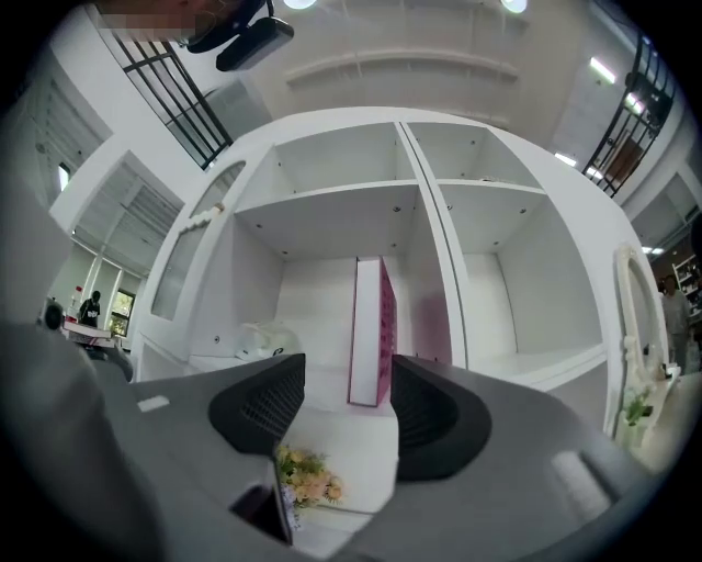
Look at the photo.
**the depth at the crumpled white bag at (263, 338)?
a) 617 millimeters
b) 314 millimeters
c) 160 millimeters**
b

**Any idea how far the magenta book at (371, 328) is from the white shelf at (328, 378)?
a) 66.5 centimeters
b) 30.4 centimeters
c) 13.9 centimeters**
b

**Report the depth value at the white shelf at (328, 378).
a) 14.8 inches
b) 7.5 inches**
a

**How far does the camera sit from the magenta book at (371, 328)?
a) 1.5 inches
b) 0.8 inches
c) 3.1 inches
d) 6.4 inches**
d

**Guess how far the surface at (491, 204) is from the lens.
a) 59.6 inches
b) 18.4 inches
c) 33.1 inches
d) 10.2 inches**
d

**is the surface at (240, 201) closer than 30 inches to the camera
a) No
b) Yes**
b

